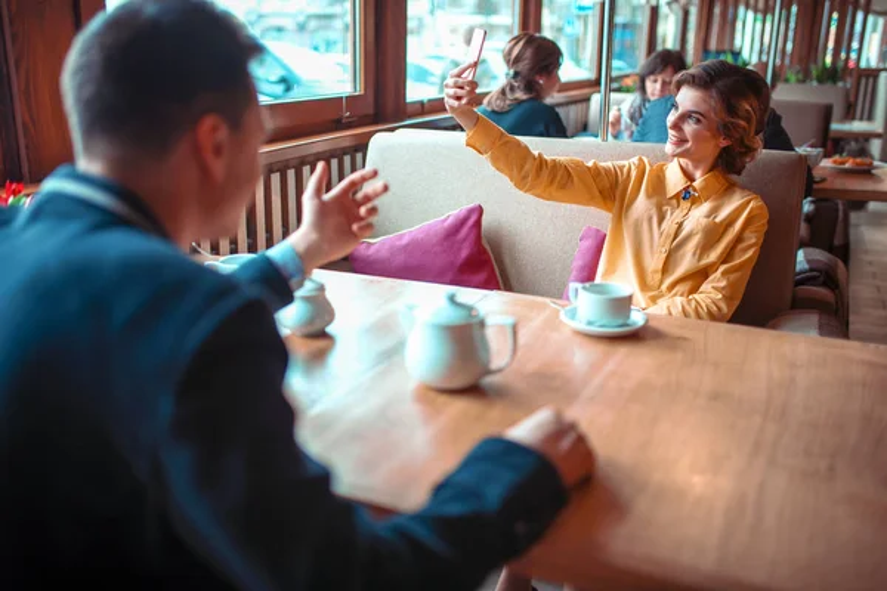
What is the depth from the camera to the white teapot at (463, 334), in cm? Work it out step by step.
Edges: (405, 342), (517, 342)
True span across the line of sight ≈ 15.6 cm
Span in pixels = 517 - 405 = 112 px
Focal length ≈ 860 px
Depth = focal length × true span / span in pixels = 860 × 15.6 / 112 = 119.8 cm
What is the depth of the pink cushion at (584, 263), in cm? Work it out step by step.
Edges: (588, 226), (568, 299)
True span across the line of sight ≈ 20.5 cm
Span in pixels = √((588 - 568)² + (299 - 226)²) = 76 px
Depth = focal length × true span / span in pixels = 860 × 20.5 / 76 = 232.0 cm
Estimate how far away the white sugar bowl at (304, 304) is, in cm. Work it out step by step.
Edges: (323, 284), (283, 331)
True span across the line of sight ≈ 10.3 cm
Span in pixels = √((323 - 283)² + (331 - 284)²) = 62 px
Depth = focal length × true span / span in pixels = 860 × 10.3 / 62 = 142.9 cm
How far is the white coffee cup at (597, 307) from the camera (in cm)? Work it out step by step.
Edges: (569, 299), (632, 299)
True span across the line of sight ≈ 10.8 cm
Span in pixels = 632 - 569 = 63 px
Depth = focal length × true span / span in pixels = 860 × 10.8 / 63 = 147.4 cm
